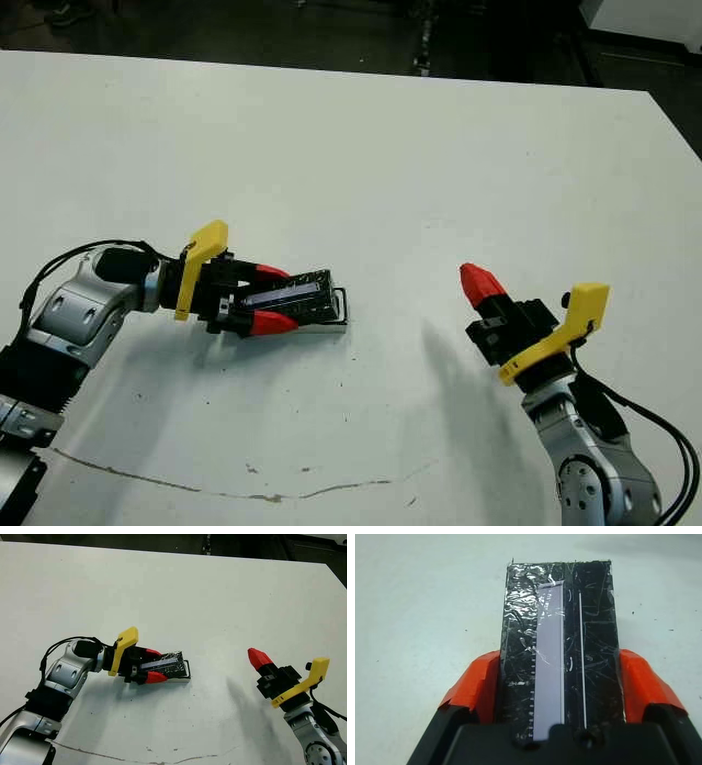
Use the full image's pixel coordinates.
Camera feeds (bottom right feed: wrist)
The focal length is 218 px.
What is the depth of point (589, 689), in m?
0.106
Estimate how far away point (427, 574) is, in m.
0.207
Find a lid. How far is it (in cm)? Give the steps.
Pixel: (558, 640)
Endpoints: (500, 654), (618, 649)
Span in pixels = sqrt((618 - 500)^2 + (654 - 649)^2) = 118 px
Physical span ≈ 6.2 cm
Depth = focal length * physical span / span in pixels = 218 * 6.2 / 118 = 11.5 cm
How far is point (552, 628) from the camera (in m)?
0.118
